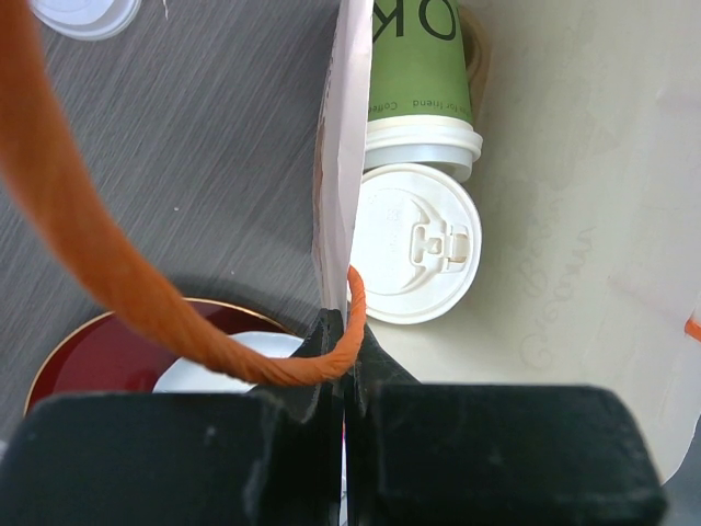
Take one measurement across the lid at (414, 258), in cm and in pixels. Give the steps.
Real size ≈ 8.5 cm
Endpoints: (406, 323), (427, 167)
Size in pixels = √((427 - 406)² + (323 - 167)²) = 157 px
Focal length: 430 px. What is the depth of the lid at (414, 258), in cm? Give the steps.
Distance from the camera = focal length × real size / size in pixels = 430 × 8.5 / 157 = 23.3 cm
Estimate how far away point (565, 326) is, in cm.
20.4
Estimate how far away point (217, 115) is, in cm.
35.1
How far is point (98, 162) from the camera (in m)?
0.352
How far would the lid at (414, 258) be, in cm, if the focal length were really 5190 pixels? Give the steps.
Distance from the camera = focal length × real size / size in pixels = 5190 × 8.5 / 157 = 281.0 cm
